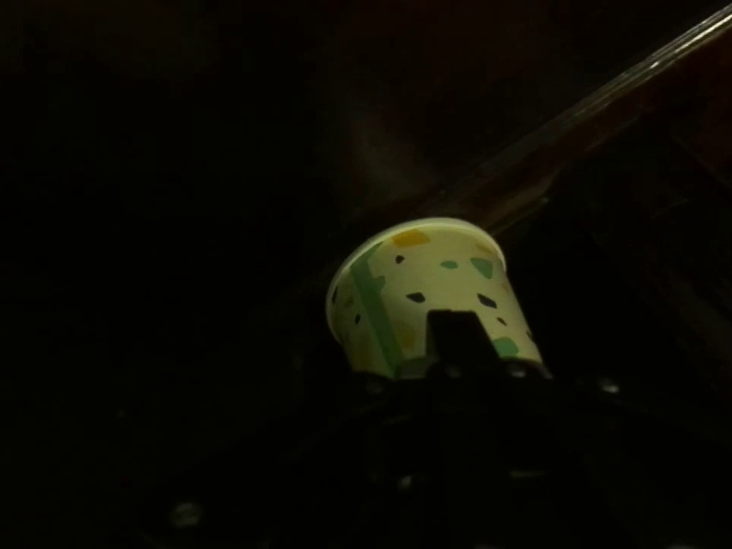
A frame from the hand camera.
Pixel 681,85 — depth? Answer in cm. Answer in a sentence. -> In camera coordinates, pixel 681,85 has a depth of 23.1 cm.
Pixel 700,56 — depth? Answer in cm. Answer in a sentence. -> In camera coordinates, pixel 700,56 has a depth of 22.3 cm.
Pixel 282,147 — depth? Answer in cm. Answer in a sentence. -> In camera coordinates, pixel 282,147 has a depth of 20.2 cm.
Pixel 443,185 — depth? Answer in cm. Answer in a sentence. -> In camera coordinates, pixel 443,185 has a depth of 24.1 cm.
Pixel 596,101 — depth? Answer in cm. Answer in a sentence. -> In camera coordinates, pixel 596,101 has a depth of 22.8 cm.
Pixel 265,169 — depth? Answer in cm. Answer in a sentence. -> In camera coordinates, pixel 265,169 has a depth of 20.7 cm.
